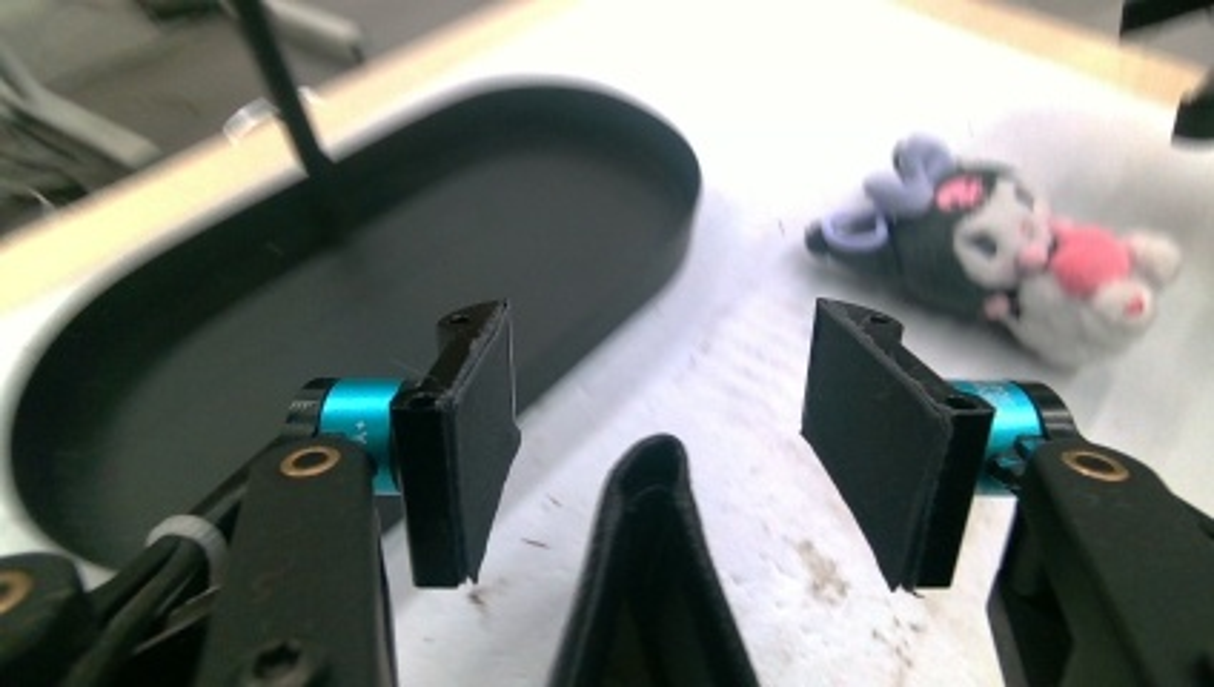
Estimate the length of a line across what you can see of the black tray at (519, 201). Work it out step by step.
Actual size: about 29.0 cm
Edge pixels: (18, 486), (691, 154)
Apparent size = sqrt((691 - 18)^2 + (486 - 154)^2) = 750 px
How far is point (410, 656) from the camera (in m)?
0.194
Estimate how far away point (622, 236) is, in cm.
30.9
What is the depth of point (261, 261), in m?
0.283
